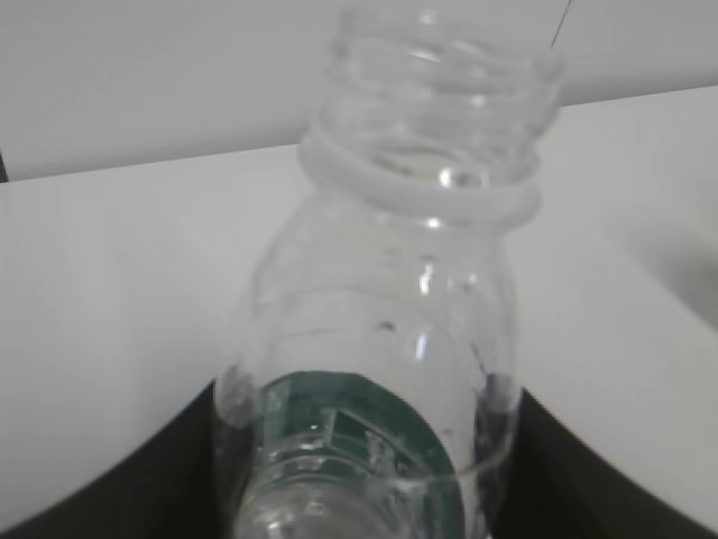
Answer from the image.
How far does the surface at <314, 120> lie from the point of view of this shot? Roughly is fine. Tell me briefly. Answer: Close to 39 cm.
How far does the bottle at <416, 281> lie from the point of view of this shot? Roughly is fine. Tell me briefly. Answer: Close to 30 cm.
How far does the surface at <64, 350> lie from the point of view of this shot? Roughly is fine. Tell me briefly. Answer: Close to 22 cm.
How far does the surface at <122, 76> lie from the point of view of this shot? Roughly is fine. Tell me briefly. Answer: Close to 31 cm.
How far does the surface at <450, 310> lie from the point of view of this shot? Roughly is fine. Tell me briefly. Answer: Close to 29 cm.
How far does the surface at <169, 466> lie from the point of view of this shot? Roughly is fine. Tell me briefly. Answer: Close to 8 cm.
